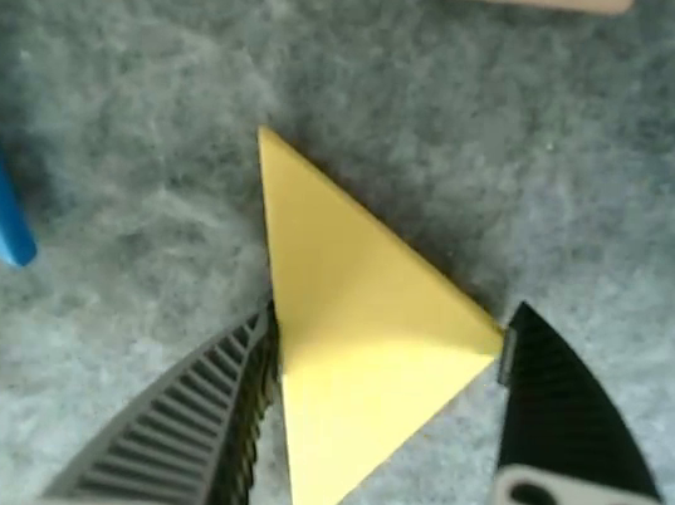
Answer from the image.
Prompt: What depth does the camera see the spot at x=466, y=430 at?
Response: 13.7 centimetres

Prompt: Check: the spot at x=598, y=320 nearer than 17 centimetres to camera? Return a boolean.
Response: true

Prompt: Of the spot at x=278, y=195 and the spot at x=406, y=421, which one is farther from the camera?
Response: the spot at x=406, y=421

Prompt: how far between the spot at x=278, y=195 and the spot at x=466, y=430
Response: 7.5 centimetres

Prompt: does the spot at x=338, y=171 sit further than 6.4 centimetres away from the lens
Return a boolean.
Response: true

Prompt: What is the true 3D distance from the spot at x=394, y=184 to the spot at x=598, y=320?
Response: 5.8 centimetres

Prompt: the depth at the spot at x=673, y=189?
Response: 11.5 centimetres

